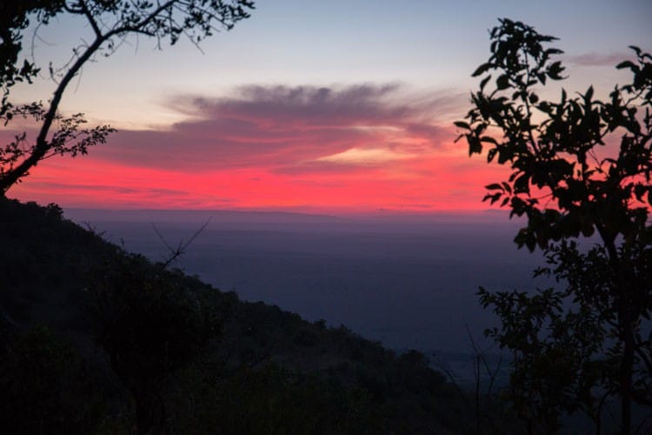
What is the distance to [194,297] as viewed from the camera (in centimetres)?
1073

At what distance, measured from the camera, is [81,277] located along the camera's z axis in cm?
2844

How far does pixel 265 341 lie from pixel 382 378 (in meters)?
8.46

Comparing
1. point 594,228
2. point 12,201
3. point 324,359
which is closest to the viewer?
point 594,228

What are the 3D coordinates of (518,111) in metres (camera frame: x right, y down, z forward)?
(1.52, -0.83, 3.67)

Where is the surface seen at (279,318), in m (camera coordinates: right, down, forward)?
(-3.49, 7.61, 34.91)

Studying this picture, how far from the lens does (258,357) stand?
25.4 metres

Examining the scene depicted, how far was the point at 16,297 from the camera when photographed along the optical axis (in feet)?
79.7

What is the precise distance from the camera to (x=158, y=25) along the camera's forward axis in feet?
36.4

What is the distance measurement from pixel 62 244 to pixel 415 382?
26.4m

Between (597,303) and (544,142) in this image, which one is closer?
(544,142)

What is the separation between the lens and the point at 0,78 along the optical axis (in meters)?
9.52

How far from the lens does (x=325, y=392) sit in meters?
18.6

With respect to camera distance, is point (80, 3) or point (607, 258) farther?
point (80, 3)

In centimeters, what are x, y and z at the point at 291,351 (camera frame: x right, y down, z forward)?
(-217, 845, 2942)

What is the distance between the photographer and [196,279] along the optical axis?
37.8 metres

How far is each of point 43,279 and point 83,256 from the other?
400 centimetres

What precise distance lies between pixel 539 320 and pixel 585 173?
3.58 metres

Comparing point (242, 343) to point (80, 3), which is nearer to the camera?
point (80, 3)

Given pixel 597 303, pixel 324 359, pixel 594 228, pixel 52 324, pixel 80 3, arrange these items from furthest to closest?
pixel 324 359, pixel 52 324, pixel 80 3, pixel 597 303, pixel 594 228

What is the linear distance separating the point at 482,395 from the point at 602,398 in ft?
109

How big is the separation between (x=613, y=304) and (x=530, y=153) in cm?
354

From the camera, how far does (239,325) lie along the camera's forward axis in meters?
32.0
